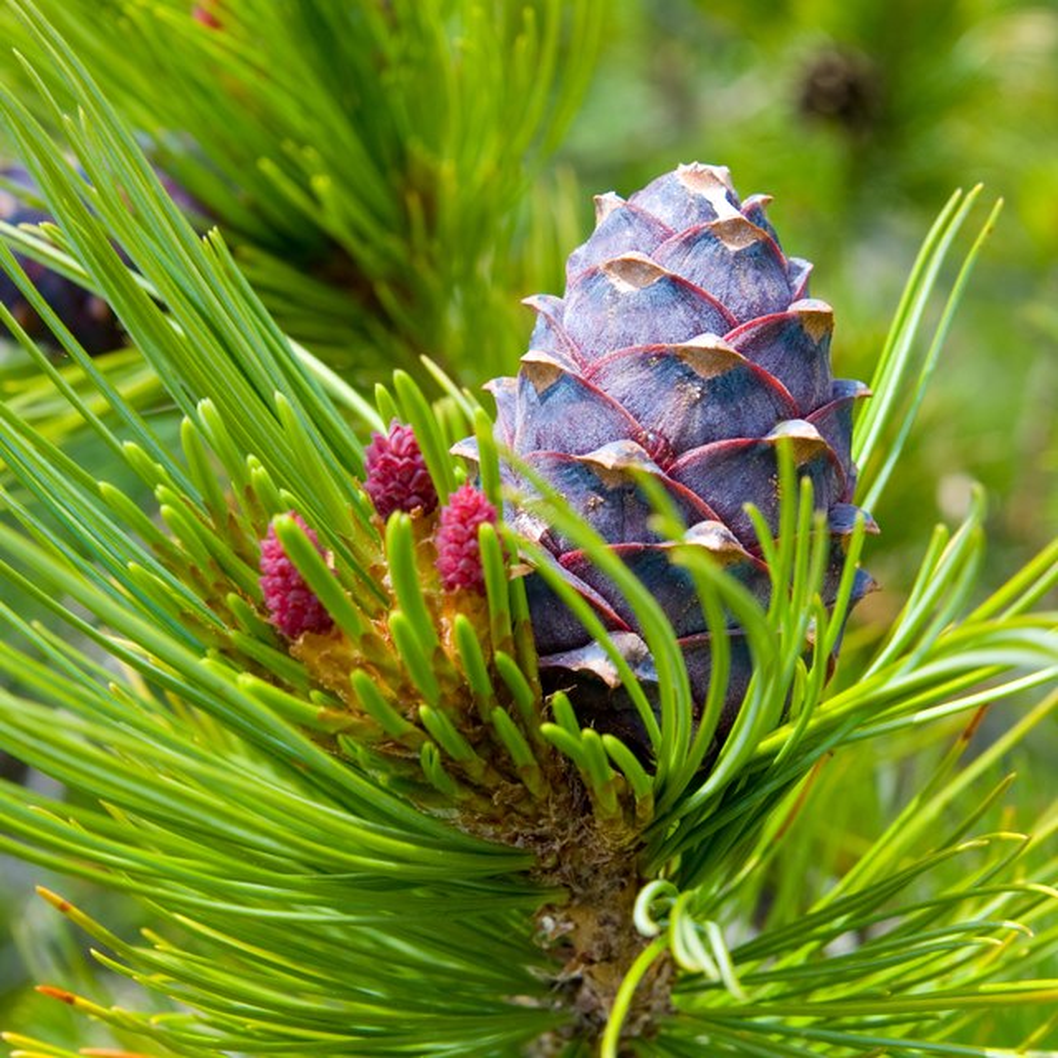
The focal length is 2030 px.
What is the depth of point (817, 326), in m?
0.240
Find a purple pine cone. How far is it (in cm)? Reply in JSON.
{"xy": [675, 417], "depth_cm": 23.3}
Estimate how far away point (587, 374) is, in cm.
23.8
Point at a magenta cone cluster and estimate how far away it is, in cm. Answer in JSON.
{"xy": [290, 589], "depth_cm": 22.2}
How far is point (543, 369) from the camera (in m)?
0.237
